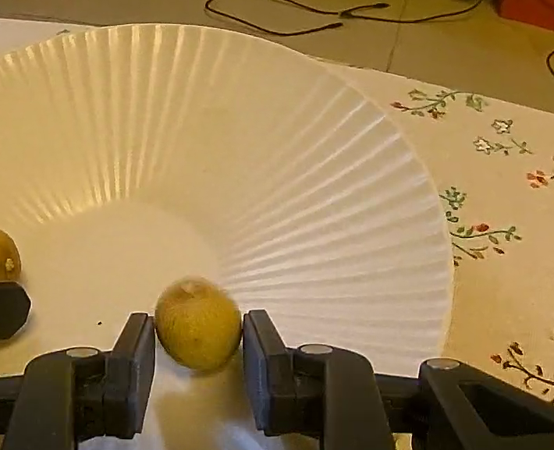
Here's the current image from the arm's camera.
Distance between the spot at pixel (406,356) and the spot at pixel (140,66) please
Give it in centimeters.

15.7

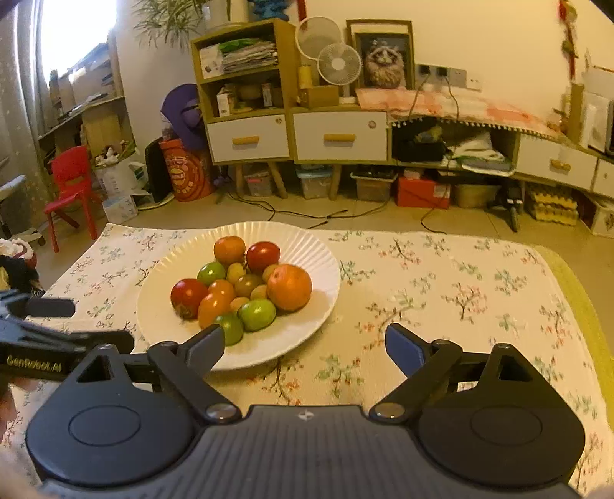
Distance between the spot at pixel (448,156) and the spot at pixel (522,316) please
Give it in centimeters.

91.7

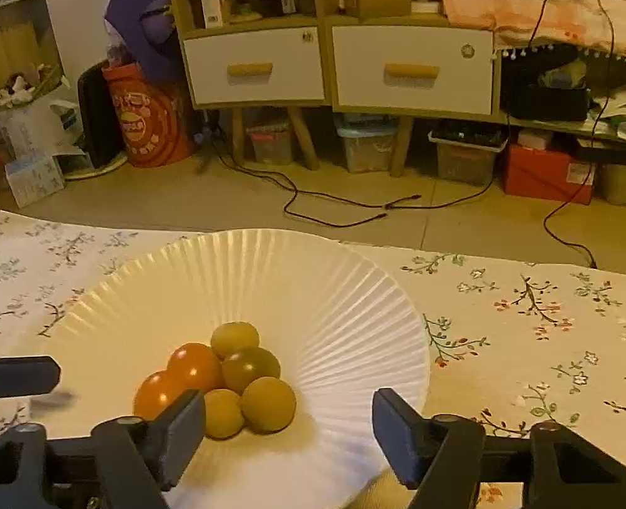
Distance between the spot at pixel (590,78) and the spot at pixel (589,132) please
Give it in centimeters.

12.8

